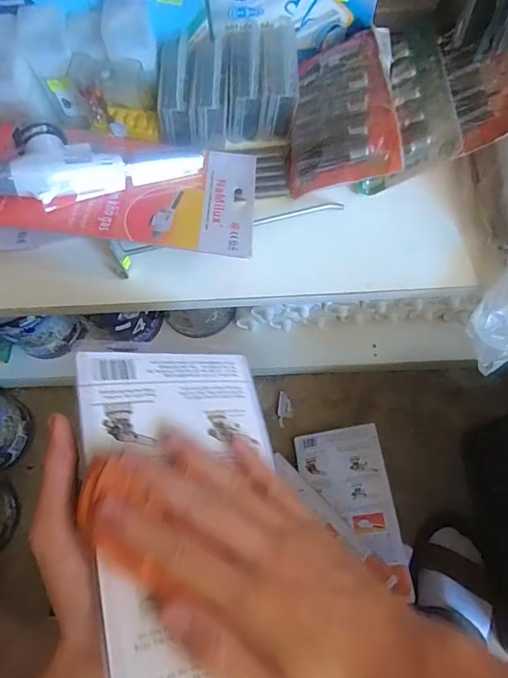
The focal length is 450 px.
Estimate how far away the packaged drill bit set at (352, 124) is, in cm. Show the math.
Endpoints: (356, 33), (356, 182)
Real size ~ 12.6 cm
Size in pixels = 182 - 33 = 149 px
Distance = focal length * real size / size in pixels = 450 * 12.6 / 149 = 38.1 cm
